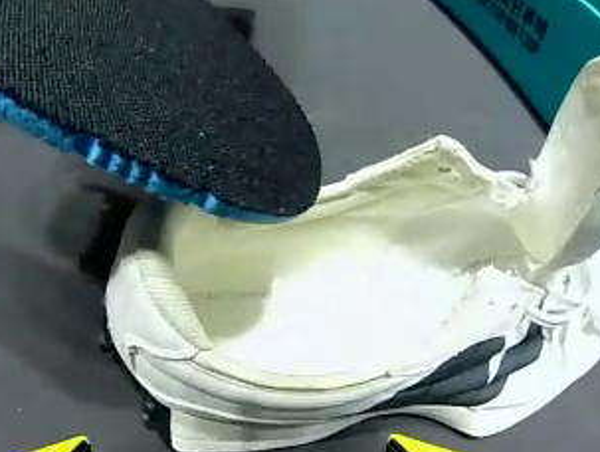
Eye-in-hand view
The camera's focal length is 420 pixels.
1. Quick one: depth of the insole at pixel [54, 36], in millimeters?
61 mm
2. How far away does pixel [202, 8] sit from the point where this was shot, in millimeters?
108 mm
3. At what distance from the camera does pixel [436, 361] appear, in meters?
0.119 m
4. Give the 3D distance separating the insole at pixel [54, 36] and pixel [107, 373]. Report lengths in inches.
6.9 in
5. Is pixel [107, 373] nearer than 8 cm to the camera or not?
no
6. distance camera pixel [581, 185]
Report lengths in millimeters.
138 mm
